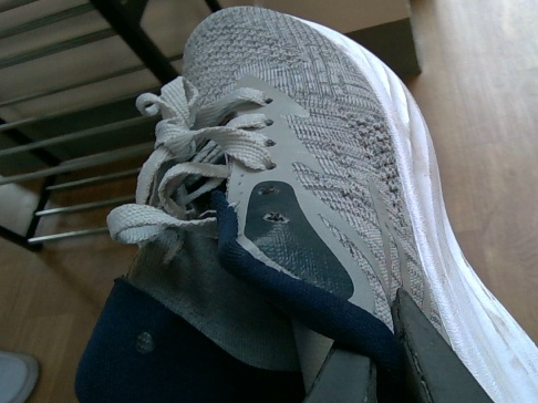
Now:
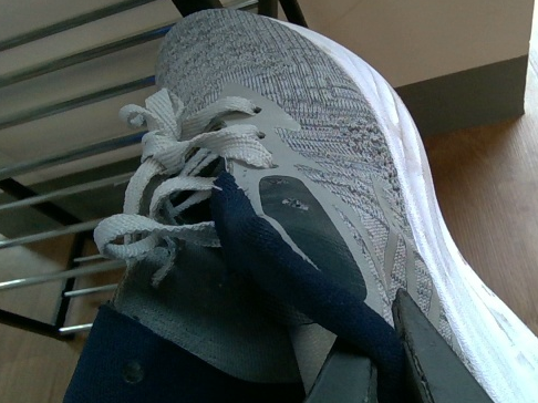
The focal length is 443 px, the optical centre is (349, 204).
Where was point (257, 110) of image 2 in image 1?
[268, 100]
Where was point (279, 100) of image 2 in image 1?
[291, 92]
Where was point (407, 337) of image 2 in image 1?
on the gripper
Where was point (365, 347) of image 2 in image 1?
on the gripper
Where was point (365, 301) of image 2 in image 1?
on the gripper
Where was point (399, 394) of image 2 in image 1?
on the gripper
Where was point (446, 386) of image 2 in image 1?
on the gripper
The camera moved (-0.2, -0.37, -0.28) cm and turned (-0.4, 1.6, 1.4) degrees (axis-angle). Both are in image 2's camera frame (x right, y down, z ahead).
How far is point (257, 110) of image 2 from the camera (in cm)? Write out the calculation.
Match in image 1: (268, 100)
Lens distortion: small
Corrected for the turn = (268, 100) rotated by (0.4, -1.6, -1.4) degrees = (252, 98)
Parallax in y = 98 − 110 = -12 px
Pixels from centre = 98 − 204 = -106 px
Depth = (focal length × move down − pixels from centre × move ahead) ÷ parallax = (443 × (-0.37) − (-106) × (-0.28)) ÷ (-12) = (-163.91 − 29.68) ÷ (-12) = -193.59 ÷ (-12) = 16.1 cm
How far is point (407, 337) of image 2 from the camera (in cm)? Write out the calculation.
Match in image 1: it moves with the camera, so can't triangulate
Depth by eye ≈ 7.9 cm
